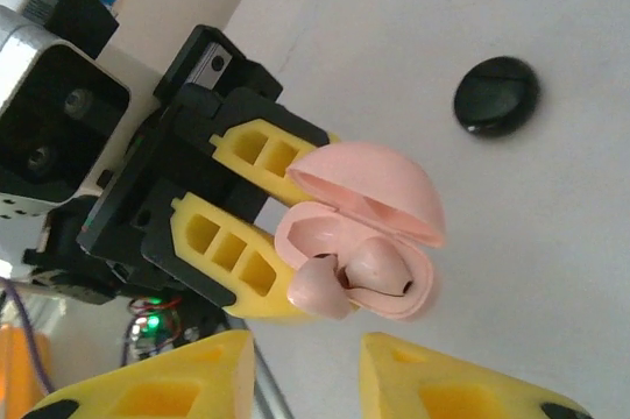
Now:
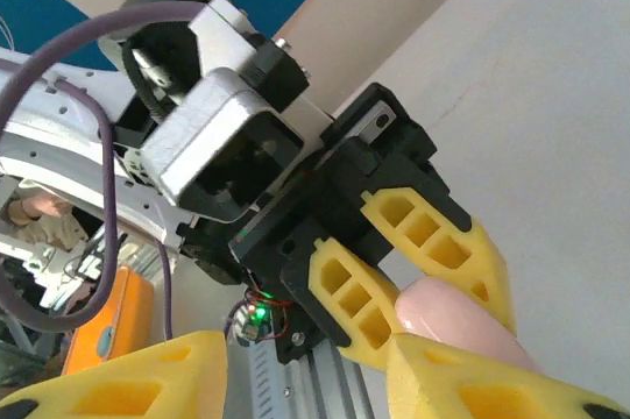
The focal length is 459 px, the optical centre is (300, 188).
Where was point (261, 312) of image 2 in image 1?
[154, 322]
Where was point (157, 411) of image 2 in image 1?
on the gripper
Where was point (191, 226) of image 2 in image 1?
[40, 250]
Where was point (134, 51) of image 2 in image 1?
out of view
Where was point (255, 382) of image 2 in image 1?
hidden
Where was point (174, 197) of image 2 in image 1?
moved
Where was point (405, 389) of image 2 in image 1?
on the gripper
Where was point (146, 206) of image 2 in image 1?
out of view
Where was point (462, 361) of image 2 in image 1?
on the gripper
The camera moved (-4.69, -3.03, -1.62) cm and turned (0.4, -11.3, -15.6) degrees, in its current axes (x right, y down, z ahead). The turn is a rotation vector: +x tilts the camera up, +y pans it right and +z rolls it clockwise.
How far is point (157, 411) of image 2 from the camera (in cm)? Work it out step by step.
Same point in image 1: it moves with the camera, so can't triangulate
Depth ≈ 6.1 cm
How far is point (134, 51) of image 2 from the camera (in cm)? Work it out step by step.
Same point in image 1: out of view, so can't triangulate
Depth ≈ 20.3 cm
